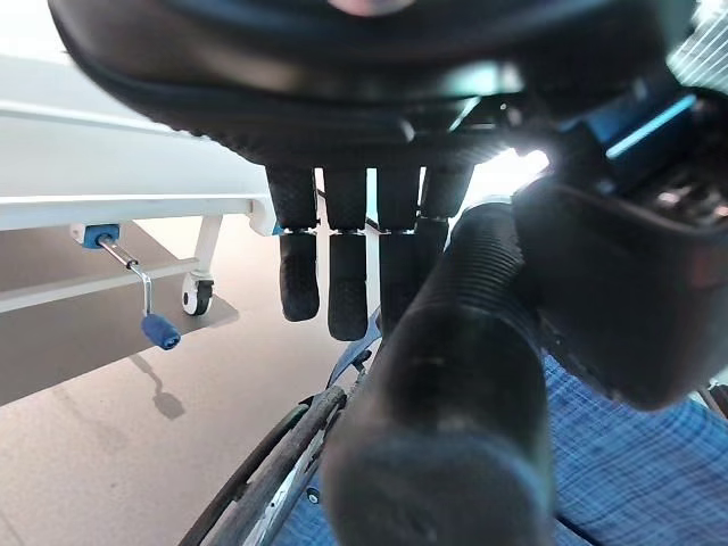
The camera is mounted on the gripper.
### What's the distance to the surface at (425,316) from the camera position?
6 cm.

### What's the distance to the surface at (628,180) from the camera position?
5 cm.

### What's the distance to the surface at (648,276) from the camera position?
5 cm.

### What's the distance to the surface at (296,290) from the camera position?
13 cm.

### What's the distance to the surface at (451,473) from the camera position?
4 cm.

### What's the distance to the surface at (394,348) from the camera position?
6 cm.

